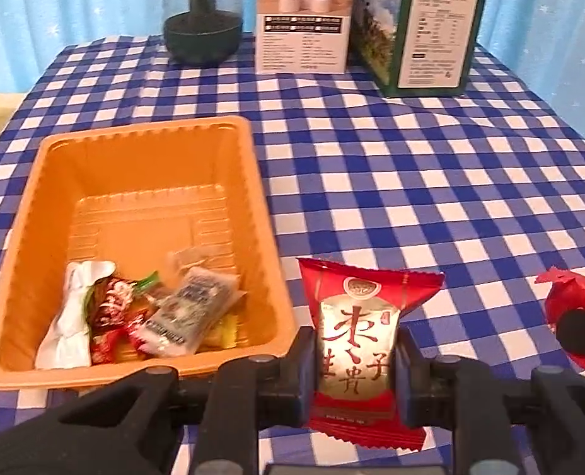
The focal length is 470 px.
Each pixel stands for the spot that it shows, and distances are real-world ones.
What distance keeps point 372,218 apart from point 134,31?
0.81 m

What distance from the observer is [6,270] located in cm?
31.1

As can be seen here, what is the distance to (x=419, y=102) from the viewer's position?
621 mm

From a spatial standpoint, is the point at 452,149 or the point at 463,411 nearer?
the point at 463,411

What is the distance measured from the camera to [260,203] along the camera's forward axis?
0.38 metres

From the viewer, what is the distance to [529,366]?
1.112 feet

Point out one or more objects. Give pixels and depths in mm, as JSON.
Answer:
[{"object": "white box", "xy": [304, 9], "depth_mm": 601}, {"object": "green box", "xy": [423, 28], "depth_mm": 555}, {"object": "orange tray", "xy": [53, 177], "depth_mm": 415}, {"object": "dark jar", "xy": [203, 9], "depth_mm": 643}]

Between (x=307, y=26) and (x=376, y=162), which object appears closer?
(x=376, y=162)

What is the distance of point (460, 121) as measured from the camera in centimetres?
58.0

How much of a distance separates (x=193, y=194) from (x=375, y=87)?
1.065 ft

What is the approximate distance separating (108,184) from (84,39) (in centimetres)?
74.6

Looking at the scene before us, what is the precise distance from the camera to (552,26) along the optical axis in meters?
0.82

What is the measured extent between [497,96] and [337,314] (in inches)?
24.93

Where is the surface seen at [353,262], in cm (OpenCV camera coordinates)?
(5.4, 2.2, 41.7)

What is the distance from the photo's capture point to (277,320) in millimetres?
297

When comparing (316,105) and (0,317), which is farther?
(316,105)

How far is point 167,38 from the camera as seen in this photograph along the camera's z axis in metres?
0.65

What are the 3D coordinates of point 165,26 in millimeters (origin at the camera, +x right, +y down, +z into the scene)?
(-201, -315, 646)
